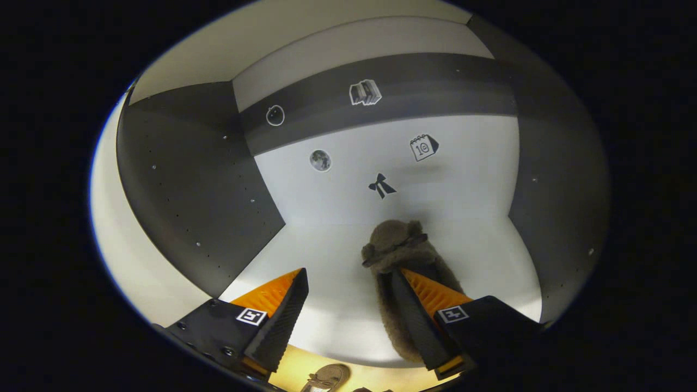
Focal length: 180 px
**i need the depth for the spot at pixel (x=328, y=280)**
9.0 inches.

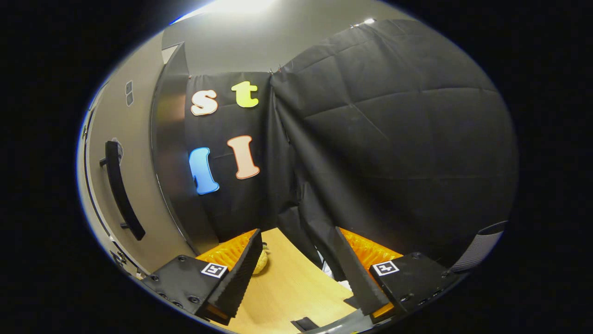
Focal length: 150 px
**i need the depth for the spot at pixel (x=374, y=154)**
21.1 inches.

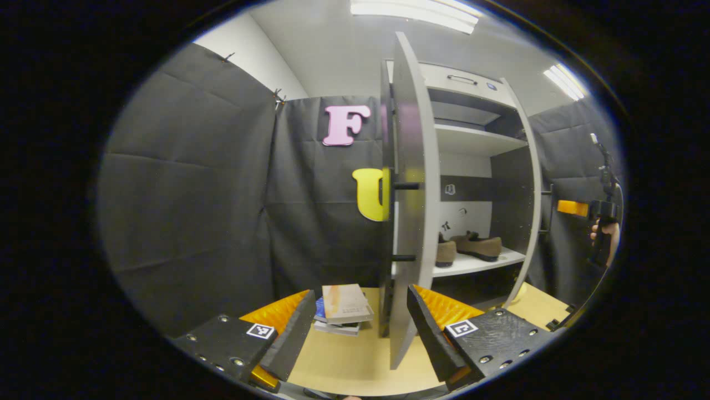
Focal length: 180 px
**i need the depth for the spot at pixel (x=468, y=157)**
25.3 inches.

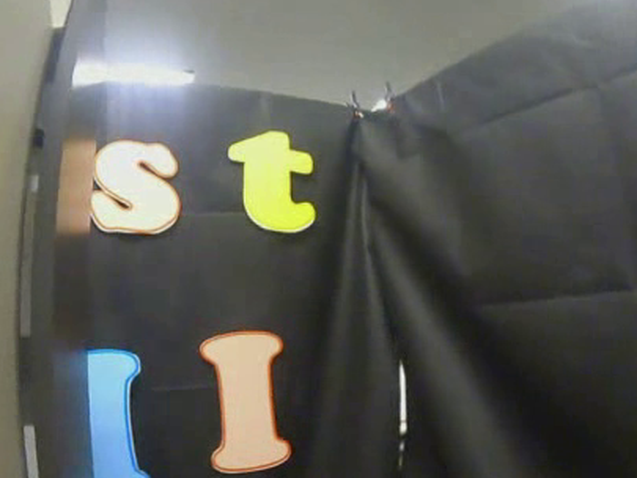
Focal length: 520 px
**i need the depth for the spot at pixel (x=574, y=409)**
25.0 inches.

